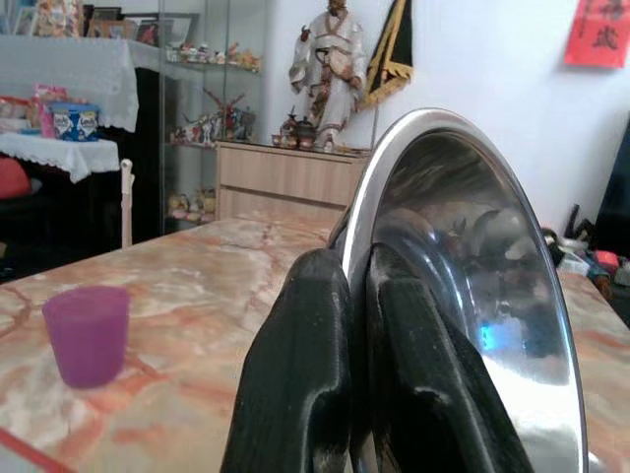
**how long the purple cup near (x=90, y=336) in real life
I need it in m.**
That's around 0.097 m.

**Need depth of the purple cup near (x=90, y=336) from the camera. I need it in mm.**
Roughly 354 mm.

